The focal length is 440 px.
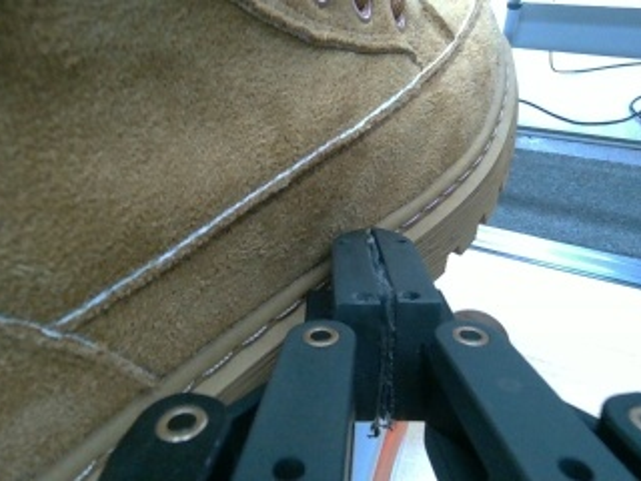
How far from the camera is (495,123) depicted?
16.1 cm

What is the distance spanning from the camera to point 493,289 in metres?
0.34

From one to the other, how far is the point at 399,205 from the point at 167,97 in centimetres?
7.3

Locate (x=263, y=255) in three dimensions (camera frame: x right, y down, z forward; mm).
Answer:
(-14, 4, 112)

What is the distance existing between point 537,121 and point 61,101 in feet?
5.67

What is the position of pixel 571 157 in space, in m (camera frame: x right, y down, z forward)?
(0.822, -0.272, 1.395)

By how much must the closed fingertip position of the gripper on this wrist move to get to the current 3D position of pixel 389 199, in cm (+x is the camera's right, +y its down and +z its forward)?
(0.9, -1.9, 1.8)

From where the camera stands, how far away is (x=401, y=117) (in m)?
0.13

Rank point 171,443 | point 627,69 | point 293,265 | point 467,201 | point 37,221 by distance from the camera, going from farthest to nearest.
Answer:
1. point 627,69
2. point 467,201
3. point 293,265
4. point 37,221
5. point 171,443

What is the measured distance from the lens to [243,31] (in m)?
0.10

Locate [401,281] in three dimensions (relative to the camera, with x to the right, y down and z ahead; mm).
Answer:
(16, 8, 83)

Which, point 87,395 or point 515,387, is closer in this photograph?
point 515,387

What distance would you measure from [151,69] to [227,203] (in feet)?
0.10

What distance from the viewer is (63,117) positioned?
3.15 inches

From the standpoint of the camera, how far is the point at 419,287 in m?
0.08

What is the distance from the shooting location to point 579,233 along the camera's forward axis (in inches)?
46.42

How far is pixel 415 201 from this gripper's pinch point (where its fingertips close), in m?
0.04

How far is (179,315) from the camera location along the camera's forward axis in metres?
0.10

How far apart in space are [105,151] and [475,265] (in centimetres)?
32.6

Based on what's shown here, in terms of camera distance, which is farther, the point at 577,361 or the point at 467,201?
the point at 577,361

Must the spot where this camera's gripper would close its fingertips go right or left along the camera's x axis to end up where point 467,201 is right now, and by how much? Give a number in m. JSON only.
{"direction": "right", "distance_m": 0.040}

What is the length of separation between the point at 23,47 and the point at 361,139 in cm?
7.8

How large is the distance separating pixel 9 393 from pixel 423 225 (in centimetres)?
11.2

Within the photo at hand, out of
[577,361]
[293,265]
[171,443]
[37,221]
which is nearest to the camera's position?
[171,443]

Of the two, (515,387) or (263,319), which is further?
(263,319)

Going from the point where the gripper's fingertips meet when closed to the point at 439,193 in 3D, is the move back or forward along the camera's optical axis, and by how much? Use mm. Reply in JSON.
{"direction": "forward", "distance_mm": 35}

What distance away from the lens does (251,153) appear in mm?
103
